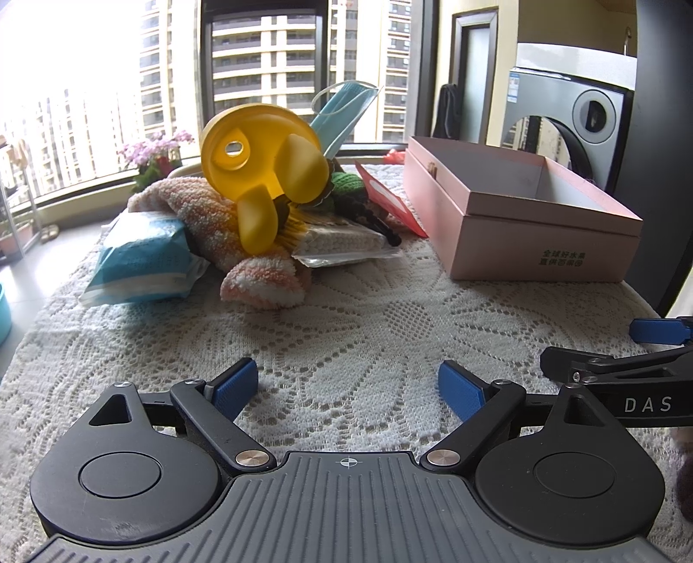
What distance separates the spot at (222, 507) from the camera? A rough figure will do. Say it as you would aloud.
four centimetres

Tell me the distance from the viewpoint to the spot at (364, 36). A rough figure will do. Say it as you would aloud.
one hundred fifty-two centimetres

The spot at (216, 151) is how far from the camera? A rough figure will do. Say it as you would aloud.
twenty-one centimetres

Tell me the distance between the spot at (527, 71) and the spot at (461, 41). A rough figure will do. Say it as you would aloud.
sixty-five centimetres

